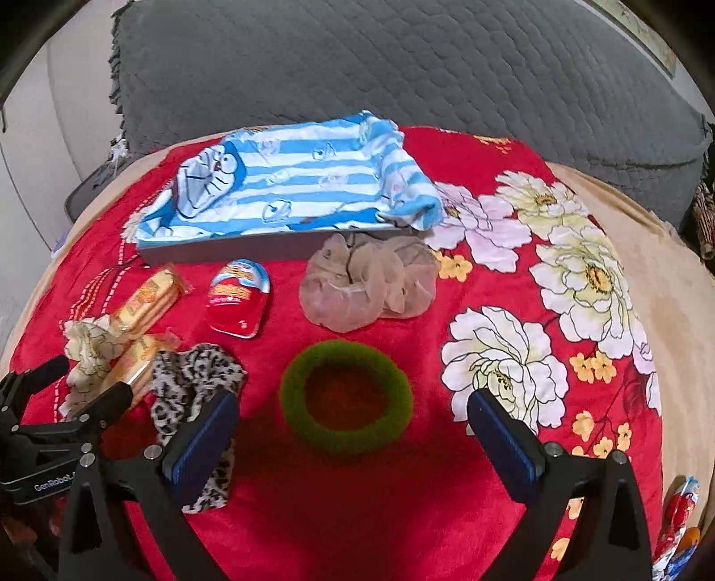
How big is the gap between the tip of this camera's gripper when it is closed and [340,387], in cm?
4.9

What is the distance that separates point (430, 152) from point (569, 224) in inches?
9.50

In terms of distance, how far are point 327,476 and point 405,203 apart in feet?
0.668

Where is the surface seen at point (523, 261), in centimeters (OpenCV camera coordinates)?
(16.6, -5.0, 23.3)

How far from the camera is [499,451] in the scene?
0.255 feet

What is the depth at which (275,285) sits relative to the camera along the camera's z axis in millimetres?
233

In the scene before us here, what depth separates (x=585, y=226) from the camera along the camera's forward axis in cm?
24.5

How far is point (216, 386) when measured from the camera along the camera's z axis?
148mm

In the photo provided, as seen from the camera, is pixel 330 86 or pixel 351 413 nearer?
pixel 351 413

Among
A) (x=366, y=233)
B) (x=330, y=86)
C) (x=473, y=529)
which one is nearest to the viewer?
(x=473, y=529)

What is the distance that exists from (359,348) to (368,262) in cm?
5.7

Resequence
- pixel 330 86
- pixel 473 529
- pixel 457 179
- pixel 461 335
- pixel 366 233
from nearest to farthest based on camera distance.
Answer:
pixel 473 529
pixel 461 335
pixel 366 233
pixel 457 179
pixel 330 86

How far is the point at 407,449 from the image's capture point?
151 mm

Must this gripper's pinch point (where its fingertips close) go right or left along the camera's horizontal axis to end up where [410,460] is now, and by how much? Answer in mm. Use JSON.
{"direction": "right", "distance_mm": 32}

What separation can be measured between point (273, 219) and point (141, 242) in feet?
0.519

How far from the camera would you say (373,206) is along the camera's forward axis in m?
0.286

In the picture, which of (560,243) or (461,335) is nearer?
(461,335)

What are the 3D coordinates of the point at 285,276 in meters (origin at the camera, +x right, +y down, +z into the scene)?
(-0.063, -0.031, 0.239)

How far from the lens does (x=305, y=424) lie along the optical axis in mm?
149

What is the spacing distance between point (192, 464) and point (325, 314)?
0.449 feet

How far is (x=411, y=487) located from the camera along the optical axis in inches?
5.37

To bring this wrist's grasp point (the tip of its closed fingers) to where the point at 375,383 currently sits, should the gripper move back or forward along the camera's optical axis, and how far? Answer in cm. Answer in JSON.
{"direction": "forward", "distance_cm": 4.7}

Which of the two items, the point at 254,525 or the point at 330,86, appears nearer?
the point at 254,525

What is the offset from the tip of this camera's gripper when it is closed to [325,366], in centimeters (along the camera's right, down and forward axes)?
(-2.1, -0.1, 4.6)

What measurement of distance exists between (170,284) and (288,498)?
0.701ft

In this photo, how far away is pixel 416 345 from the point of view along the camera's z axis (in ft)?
0.624

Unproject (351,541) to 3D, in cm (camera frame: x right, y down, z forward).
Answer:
(-0.3, 13.2, 11.8)
